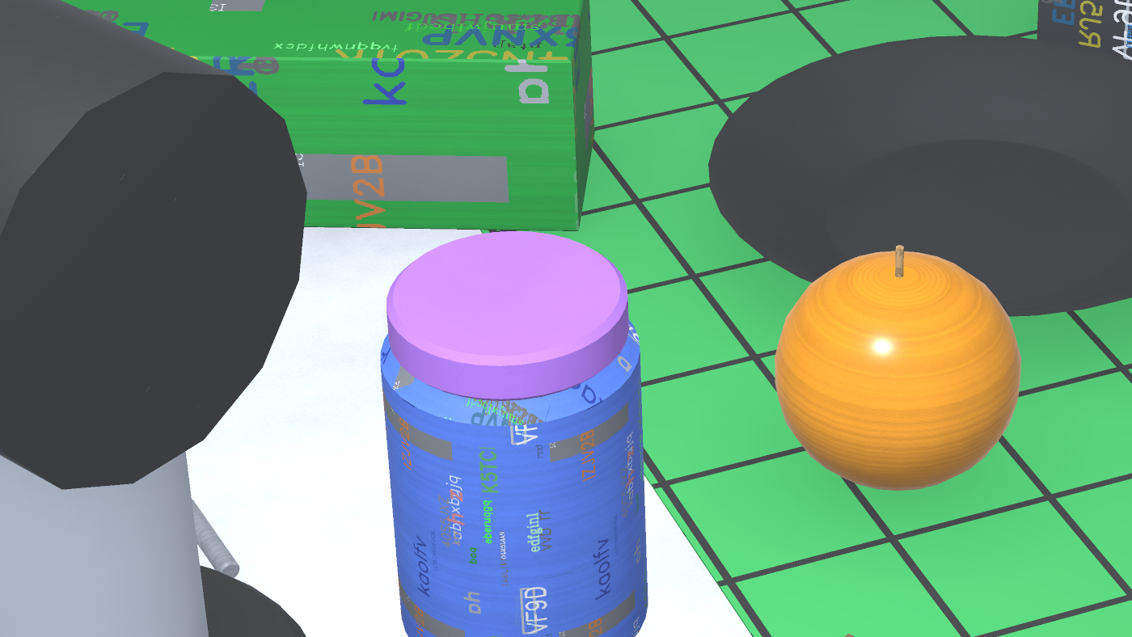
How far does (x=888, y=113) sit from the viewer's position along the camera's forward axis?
1.23m

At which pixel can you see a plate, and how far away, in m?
(944,166), 1.208 m

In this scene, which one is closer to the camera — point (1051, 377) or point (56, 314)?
point (56, 314)

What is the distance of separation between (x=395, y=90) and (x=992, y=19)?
0.27 m

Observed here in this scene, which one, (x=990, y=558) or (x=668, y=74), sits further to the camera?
(x=668, y=74)

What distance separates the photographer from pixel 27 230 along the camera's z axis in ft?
2.54

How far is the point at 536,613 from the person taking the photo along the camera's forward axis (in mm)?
960

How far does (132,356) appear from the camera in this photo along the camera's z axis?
815mm

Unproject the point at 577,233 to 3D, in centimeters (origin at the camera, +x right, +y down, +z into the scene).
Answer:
(0.4, -3.0, 118.8)

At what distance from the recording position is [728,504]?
1052 millimetres

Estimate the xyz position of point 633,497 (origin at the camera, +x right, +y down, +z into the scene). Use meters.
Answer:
(0.019, 0.051, 0.965)

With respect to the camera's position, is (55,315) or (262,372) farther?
(262,372)

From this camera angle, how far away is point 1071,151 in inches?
47.70

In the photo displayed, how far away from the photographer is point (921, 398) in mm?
1011

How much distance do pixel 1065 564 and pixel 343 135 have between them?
30.9 cm

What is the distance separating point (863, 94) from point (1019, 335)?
0.472 feet

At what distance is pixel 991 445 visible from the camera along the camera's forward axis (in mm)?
1035

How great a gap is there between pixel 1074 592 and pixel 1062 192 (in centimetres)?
22.3
